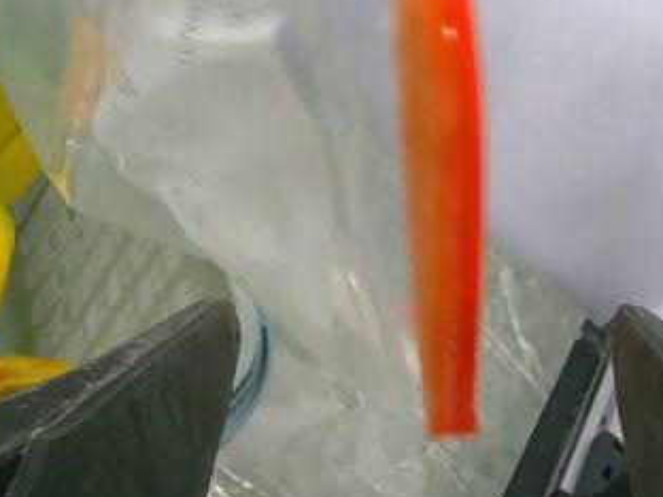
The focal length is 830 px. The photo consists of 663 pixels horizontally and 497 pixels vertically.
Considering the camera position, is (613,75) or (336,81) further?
(613,75)

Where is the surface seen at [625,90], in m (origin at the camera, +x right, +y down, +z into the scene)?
(0.257, -0.139, 0.699)

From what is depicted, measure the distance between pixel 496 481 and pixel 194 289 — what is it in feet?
1.010

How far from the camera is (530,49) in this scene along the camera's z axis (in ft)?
2.384

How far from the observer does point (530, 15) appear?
716mm

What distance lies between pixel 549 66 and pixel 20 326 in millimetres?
497

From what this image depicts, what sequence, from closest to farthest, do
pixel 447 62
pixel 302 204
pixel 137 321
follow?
pixel 447 62, pixel 302 204, pixel 137 321

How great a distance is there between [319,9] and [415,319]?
0.067 metres

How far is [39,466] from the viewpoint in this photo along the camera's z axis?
90 mm

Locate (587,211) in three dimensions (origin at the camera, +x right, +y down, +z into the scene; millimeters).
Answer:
(240, -35, 757)

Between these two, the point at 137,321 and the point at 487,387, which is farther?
the point at 487,387

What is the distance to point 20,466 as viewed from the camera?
89 millimetres

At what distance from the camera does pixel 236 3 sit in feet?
0.492

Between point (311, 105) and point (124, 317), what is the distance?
0.698 feet

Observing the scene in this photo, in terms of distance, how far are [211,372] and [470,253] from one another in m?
0.053

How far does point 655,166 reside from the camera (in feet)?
2.331

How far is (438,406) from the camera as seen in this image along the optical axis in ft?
0.611

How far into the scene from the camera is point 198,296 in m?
0.305

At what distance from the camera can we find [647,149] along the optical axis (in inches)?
27.91

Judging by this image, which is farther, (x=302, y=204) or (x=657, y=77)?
(x=657, y=77)

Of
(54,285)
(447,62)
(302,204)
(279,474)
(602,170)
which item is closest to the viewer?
(447,62)

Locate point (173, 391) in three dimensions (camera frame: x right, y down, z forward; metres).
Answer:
(-0.023, 0.021, 0.130)
